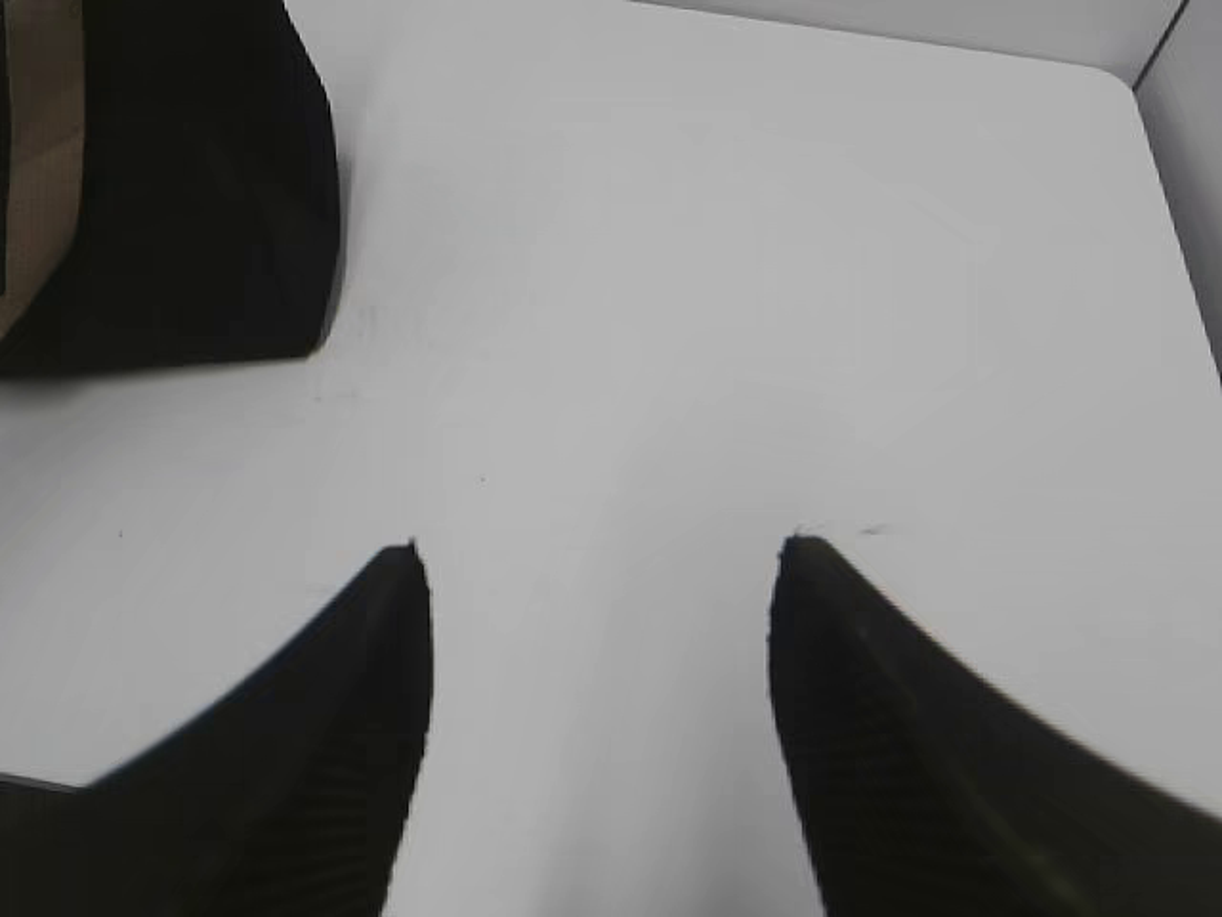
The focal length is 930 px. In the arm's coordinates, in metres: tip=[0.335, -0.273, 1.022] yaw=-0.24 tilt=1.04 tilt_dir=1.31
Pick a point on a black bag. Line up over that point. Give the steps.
Black bag: pixel (201, 258)
Where the gripper would land: (576, 909)
Error right in the image ≈ -0.161 m
Error up in the image ≈ 0.245 m
Image right, in the arm's axes = (cos(yaw), sin(yaw)) = (cos(-0.24), sin(-0.24)) = (0.971, -0.238)
Image up, in the arm's axes = (-sin(yaw), cos(yaw)) = (0.238, 0.971)
Move = error right * image right + error up * image up = -0.161 * (0.971, -0.238) + 0.245 * (0.238, 0.971) = (-0.098, 0.276) m
Goal = tip + move = (0.335, -0.273) + (-0.098, 0.276) = (0.237, 0.003) m
Length of the move = sqrt((-0.098)^2 + 0.276^2) = 0.293 m
Lined up to begin with (within 0.02 m)? 0.293 >= 0.02, so no
